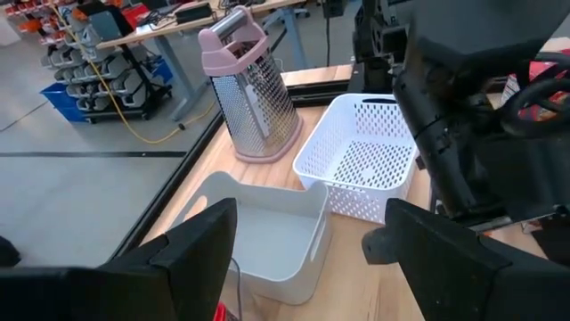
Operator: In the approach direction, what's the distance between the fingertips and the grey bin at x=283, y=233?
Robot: 10.4 inches
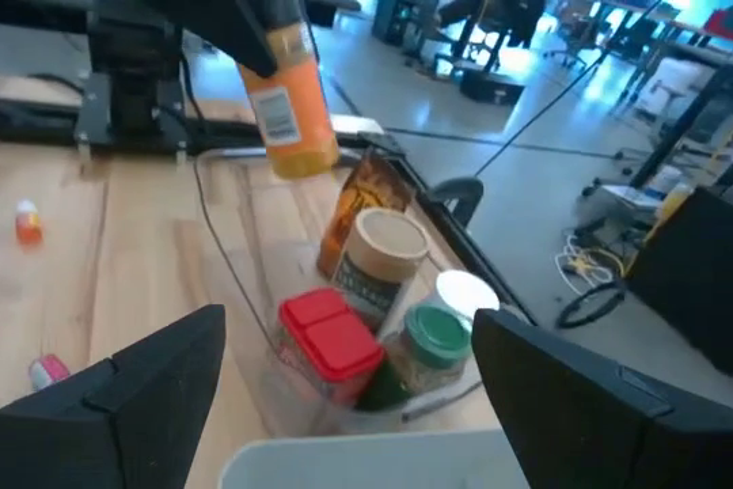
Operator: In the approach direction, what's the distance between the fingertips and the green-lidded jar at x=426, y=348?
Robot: 4.7 inches
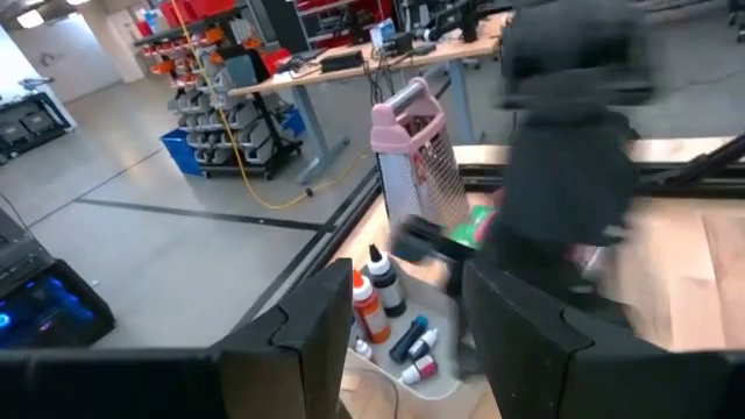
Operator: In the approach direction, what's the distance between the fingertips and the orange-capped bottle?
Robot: 11.6 inches
